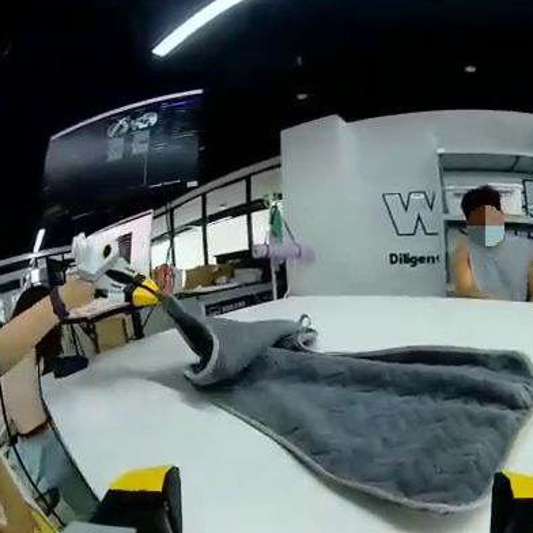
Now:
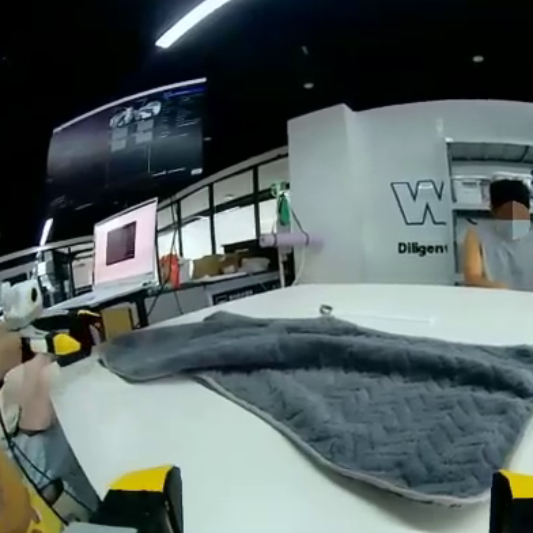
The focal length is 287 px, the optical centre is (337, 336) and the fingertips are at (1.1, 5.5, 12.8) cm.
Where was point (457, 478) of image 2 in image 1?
[452, 487]
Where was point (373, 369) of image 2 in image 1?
[369, 382]
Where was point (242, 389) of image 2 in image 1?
[242, 403]
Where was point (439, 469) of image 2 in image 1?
[435, 479]
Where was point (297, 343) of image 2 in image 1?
[293, 356]
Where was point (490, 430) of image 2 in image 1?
[481, 441]
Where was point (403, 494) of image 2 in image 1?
[400, 503]
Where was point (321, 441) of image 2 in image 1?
[321, 454]
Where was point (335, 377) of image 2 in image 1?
[332, 391]
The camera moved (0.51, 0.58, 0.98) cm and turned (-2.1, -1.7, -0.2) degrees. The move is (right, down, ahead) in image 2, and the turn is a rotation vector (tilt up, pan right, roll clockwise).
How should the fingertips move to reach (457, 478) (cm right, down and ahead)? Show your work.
Same point in image 1: (452, 487)
Lens distortion: too large to triangulate
Depth ~ 15.8 cm
Right of the camera ~ 7.8 cm
Down from the camera ~ 9.2 cm
From the fingertips = (right, down, depth) - fingertips = (7.8, 9.2, 15.8) - (1.1, 5.5, 12.8) = (6.7, 3.7, 3.0) cm
Between the fingers? no
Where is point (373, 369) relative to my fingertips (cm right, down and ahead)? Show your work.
Same point in image 1: (369, 382)
Lens distortion: small
With the camera's turn undone = (369, 382) rotated by (2.1, 1.7, 0.2) degrees = (377, 372)
Shift in x = 377 - 373 = 4 px, too small to triangulate
Depth ~ 32.9 cm
Right of the camera = (x - centre x) * depth / focal length = (373 - 337) * 32.9 / 287 = 4.1 cm
Down from the camera = (y - centre y) * depth / focal length = (369 - 336) * 32.9 / 287 = 3.8 cm
From the fingertips = (right, down, depth) - fingertips = (4.1, 3.8, 32.9) - (1.1, 5.5, 12.8) = (3.0, -1.7, 20.1) cm
Between the fingers? no
